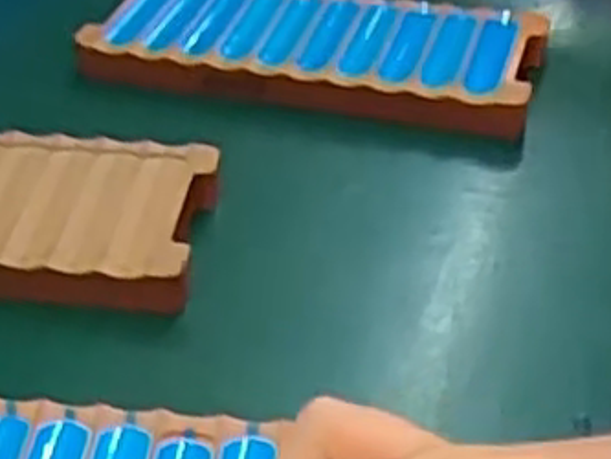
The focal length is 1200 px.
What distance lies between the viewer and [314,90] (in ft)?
1.50

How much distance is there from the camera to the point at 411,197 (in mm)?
415

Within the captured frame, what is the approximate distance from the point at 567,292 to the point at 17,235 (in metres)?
0.17

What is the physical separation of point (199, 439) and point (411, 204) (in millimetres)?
141

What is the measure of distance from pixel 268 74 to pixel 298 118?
0.065 feet

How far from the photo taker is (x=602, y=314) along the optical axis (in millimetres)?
366

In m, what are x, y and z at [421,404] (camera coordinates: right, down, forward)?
(0.033, 0.050, 0.341)

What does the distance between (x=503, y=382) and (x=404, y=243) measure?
0.219ft

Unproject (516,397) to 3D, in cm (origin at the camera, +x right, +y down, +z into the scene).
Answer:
(5.8, 4.7, 33.8)

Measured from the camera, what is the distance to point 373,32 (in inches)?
19.72

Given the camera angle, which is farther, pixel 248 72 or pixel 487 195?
pixel 248 72

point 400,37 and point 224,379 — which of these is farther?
point 400,37

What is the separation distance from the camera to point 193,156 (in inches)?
15.94

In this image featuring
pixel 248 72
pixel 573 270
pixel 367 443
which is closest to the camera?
pixel 367 443

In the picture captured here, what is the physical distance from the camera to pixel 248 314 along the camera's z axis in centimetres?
37.4

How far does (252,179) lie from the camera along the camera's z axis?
0.43 meters

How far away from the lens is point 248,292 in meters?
0.38

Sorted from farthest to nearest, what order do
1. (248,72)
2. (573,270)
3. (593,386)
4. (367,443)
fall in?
(248,72), (573,270), (593,386), (367,443)

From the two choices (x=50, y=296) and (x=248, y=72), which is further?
(x=248, y=72)

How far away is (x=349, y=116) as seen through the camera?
0.46 meters

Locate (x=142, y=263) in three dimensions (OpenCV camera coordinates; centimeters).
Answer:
(-4.9, 1.0, 35.5)

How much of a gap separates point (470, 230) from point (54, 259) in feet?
0.44
